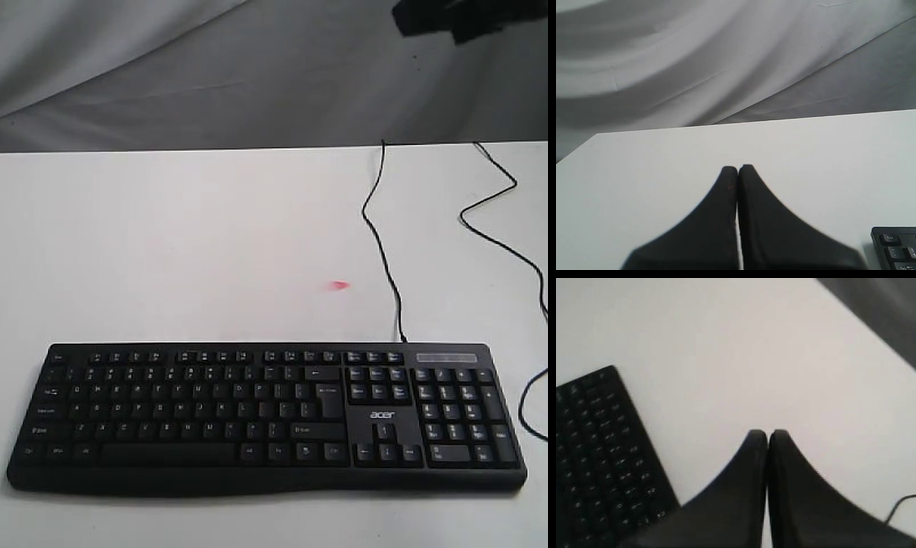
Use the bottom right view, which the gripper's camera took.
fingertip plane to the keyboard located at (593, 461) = 25.2cm
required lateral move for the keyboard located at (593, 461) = left
